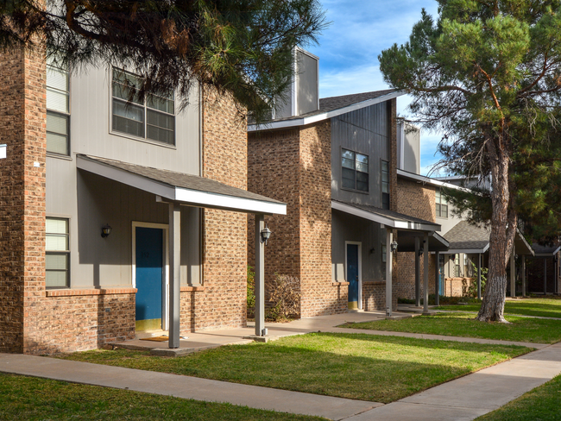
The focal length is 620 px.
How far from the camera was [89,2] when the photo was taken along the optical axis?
6145mm

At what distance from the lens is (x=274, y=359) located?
10.3 meters

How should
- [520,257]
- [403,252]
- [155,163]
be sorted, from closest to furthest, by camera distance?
[155,163] < [403,252] < [520,257]

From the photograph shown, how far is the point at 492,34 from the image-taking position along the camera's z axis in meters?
15.8

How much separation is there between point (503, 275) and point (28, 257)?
43.7 ft

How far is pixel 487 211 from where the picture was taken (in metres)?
23.2

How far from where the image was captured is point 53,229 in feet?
35.2

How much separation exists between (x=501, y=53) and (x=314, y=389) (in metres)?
10.8

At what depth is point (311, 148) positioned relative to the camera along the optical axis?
1864 cm

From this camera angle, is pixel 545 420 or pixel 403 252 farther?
pixel 403 252

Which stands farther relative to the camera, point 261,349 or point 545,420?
point 261,349

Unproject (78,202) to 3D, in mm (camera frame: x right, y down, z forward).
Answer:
(-3643, -148, 11156)

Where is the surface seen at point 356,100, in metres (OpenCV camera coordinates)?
(2.62, -3.77, 21.23)

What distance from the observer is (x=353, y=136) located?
20922mm

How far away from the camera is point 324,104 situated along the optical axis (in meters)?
21.7

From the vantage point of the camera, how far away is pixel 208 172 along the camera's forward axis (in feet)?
46.9

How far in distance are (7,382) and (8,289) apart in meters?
2.58

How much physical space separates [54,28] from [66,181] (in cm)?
464

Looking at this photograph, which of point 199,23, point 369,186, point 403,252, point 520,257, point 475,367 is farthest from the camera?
point 520,257

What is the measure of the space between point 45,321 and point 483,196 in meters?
17.6

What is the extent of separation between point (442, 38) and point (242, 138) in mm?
5684

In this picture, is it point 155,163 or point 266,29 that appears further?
point 155,163

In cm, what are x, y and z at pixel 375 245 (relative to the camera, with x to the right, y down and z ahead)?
(339, 124, 2206)
